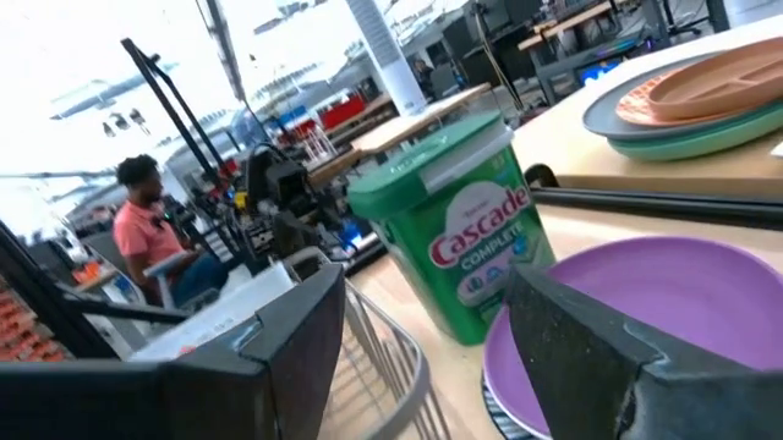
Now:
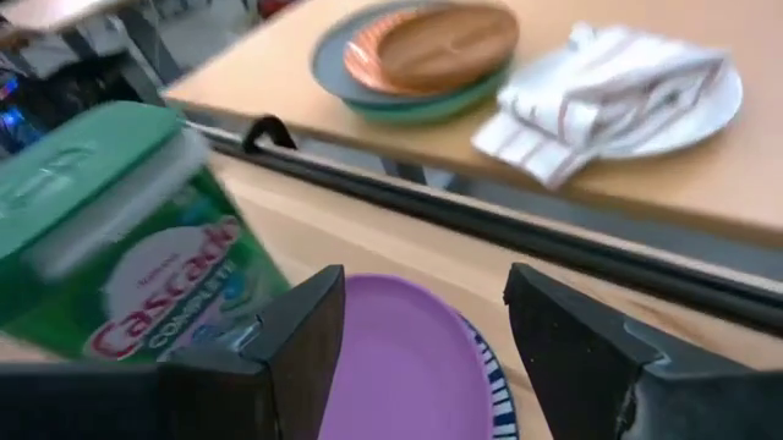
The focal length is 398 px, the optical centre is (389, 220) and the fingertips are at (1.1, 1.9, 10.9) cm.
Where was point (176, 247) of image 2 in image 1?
[488, 196]
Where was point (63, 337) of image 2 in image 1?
[415, 237]
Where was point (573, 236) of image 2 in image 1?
out of view
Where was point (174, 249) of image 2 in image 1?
[487, 197]
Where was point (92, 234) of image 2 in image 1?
[449, 169]
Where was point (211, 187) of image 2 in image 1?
[513, 161]
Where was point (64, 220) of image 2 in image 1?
[439, 156]
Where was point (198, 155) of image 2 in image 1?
[508, 139]
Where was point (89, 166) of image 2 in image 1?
[455, 129]
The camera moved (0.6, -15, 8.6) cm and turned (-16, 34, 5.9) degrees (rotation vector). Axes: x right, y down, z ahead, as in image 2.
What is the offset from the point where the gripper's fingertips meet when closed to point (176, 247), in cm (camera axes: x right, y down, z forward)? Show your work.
In image 1: (488, 196)
Lens distortion: small
With the camera's turn undone = (488, 196) rotated by (16, -34, -5.9) degrees = (231, 75)
Disparity in y = 75 − 247 = -172 px
Pixels from centre = 75 − 220 = -145 px
Depth = (focal length × move down − pixels from centre × move ahead) ÷ disparity = (398 × (-15) − (-145) × 8.6) ÷ (-172) = (-5970 − (-1247)) ÷ (-172) = -4723 ÷ (-172) = 27.5 cm
Right of the camera = (x − centre x) × depth ÷ focal length = (176 − 389) × 27.5 ÷ 398 = -14.7 cm
Down from the camera = (y − centre y) × depth ÷ focal length = (247 − 220) × 27.5 ÷ 398 = 1.9 cm
Offset = (right, down, depth) − fingertips = (-14.7, 1.9, 27.5) − (1.1, 1.9, 10.9) = (-15.8, 0.0, 16.6) cm
Is that point where the fingertips would close? no
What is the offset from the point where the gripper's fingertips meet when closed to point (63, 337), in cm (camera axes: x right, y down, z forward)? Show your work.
In image 1: (415, 237)
Lens distortion: small
With the camera's turn undone = (415, 237) rotated by (16, -34, -5.9) degrees = (147, 125)
Disparity in y = 125 − 337 = -212 px
Pixels from centre = 125 − 220 = -95 px
Depth = (focal length × move down − pixels from centre × move ahead) ÷ disparity = (398 × (-15) − (-95) × 8.6) ÷ (-212) = (-5970 − (-817)) ÷ (-212) = -5153 ÷ (-212) = 24.3 cm
Right of the camera ≈ -20.2 cm
Down from the camera ≈ 7.3 cm
Offset = (right, down, depth) − fingertips = (-20.2, 7.3, 24.3) − (1.1, 1.9, 10.9) = (-21.3, 5.4, 13.4) cm
Is that point where the fingertips would close? no
